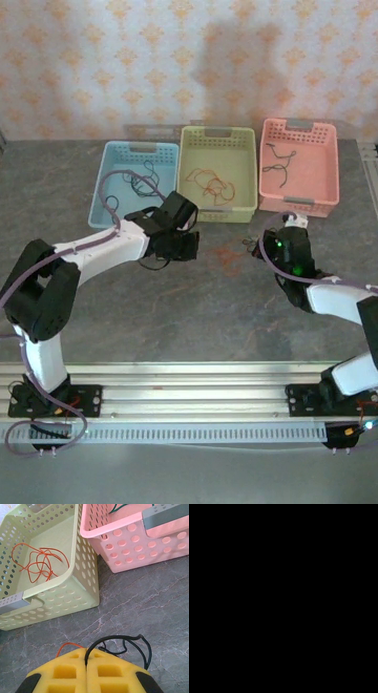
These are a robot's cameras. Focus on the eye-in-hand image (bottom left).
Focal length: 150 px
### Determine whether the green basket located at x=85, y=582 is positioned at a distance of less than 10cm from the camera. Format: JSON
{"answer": false}

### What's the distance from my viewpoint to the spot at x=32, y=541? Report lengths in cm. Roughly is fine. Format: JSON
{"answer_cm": 40}

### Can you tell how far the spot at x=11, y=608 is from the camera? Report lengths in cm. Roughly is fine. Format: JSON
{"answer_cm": 17}

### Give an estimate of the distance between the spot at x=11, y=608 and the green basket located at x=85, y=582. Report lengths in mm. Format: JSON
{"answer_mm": 89}

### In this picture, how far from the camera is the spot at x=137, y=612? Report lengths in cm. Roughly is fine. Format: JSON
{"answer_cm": 18}

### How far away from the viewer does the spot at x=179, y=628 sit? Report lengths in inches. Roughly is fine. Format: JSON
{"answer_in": 6}

